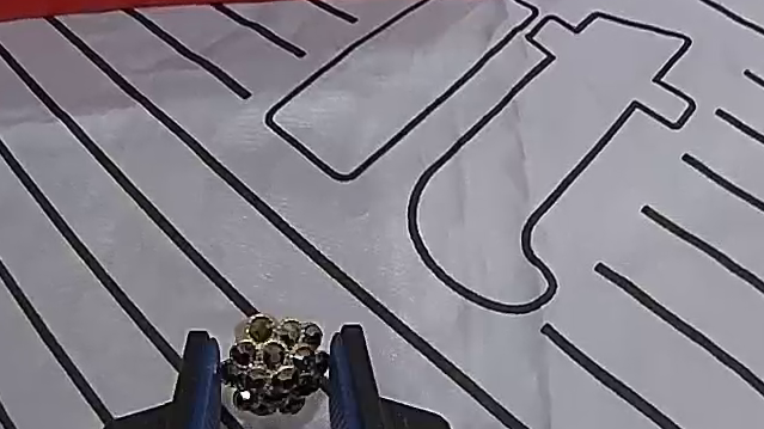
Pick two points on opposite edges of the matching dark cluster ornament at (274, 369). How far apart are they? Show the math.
Real span ≈ 1.7 cm
Opposite edges: (267, 416), (283, 319)
Span in the image = sqrt((283 - 267)^2 + (416 - 319)^2) = 98 px
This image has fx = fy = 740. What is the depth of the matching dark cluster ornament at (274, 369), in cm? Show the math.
Depth = focal length * real span / span in the image = 740 * 1.7 / 98 = 12.8 cm
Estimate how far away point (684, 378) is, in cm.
12.3
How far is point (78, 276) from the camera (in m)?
0.164
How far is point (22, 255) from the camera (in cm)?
17.1
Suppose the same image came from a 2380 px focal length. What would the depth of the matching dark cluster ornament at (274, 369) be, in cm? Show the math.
Depth = focal length * real span / span in the image = 2380 * 1.7 / 98 = 41.3 cm
